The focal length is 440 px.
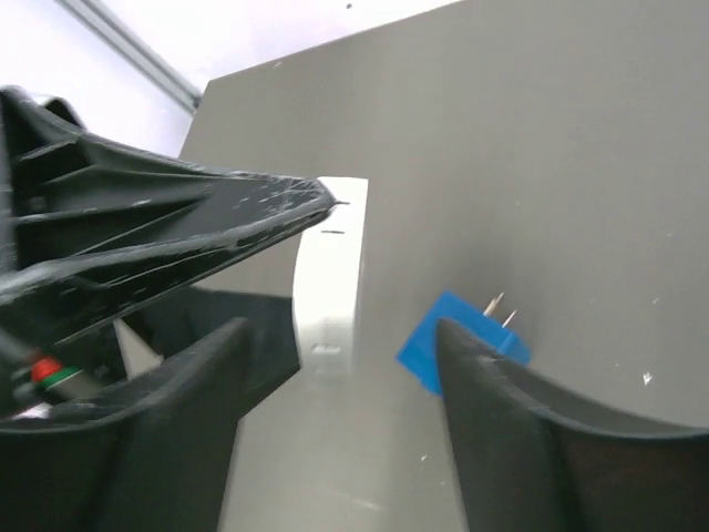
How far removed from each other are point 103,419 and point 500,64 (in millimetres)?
460

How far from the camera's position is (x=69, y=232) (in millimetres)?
112

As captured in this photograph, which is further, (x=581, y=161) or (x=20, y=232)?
(x=581, y=161)

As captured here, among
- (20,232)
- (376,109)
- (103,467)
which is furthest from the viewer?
(376,109)

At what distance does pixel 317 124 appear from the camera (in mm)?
524

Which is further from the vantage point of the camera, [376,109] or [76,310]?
[376,109]

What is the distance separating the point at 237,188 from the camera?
0.415ft

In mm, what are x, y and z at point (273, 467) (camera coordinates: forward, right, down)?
(370, -70, 169)

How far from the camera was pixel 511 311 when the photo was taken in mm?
325

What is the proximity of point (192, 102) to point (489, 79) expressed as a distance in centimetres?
52.0

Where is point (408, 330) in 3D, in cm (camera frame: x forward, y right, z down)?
(36.0, 4.5, 5.1)

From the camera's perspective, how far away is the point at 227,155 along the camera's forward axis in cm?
59.4

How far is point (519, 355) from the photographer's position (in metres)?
0.283

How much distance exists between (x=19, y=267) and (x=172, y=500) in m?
0.063

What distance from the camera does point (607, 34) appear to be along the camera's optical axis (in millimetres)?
378

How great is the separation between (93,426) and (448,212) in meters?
0.354

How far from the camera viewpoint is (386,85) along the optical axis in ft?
1.618

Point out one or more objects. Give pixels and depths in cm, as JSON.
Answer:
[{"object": "adapter", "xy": [329, 276], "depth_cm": 13.1}, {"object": "blue cube", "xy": [422, 345], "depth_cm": 28.6}]
